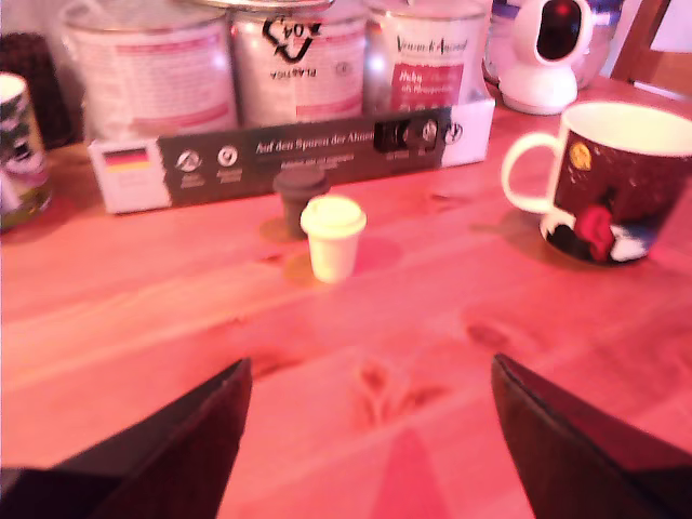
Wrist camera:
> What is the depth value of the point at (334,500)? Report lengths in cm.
Around 18.4cm.
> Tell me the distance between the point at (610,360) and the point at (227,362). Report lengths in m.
About 0.189m.
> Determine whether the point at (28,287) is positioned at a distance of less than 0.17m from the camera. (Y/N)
N.
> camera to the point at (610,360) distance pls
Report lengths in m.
0.244m from the camera.
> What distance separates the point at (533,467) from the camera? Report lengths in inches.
About 4.0in from the camera.
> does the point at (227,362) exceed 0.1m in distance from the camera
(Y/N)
Y.
